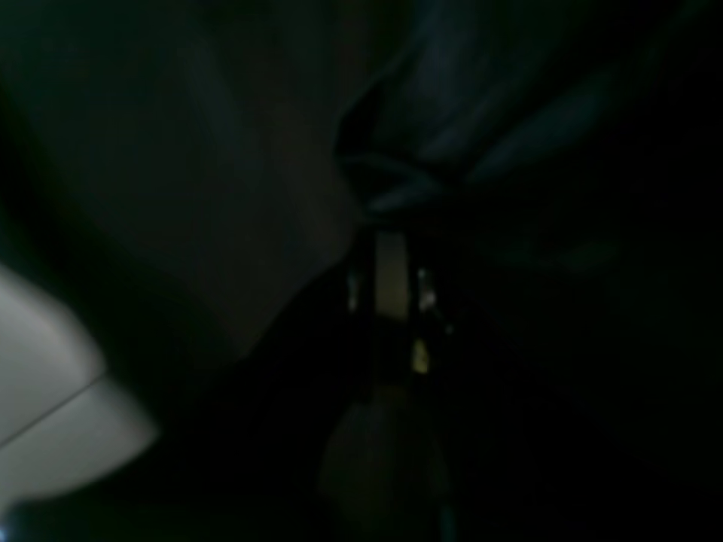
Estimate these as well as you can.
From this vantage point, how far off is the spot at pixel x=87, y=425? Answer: 310 mm
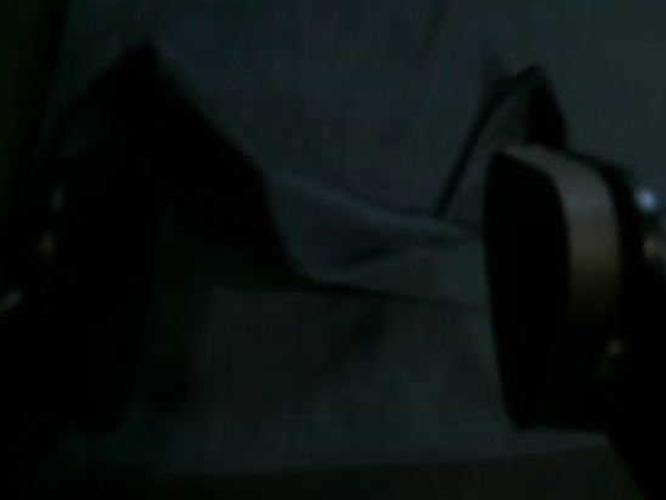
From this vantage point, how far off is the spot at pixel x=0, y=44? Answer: 143 mm
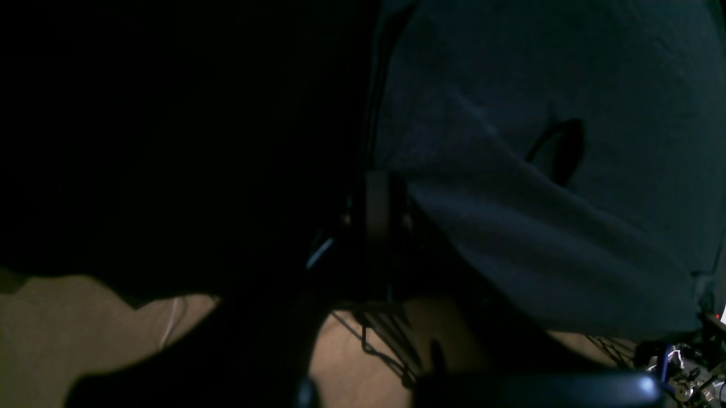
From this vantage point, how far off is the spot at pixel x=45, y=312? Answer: 661 mm
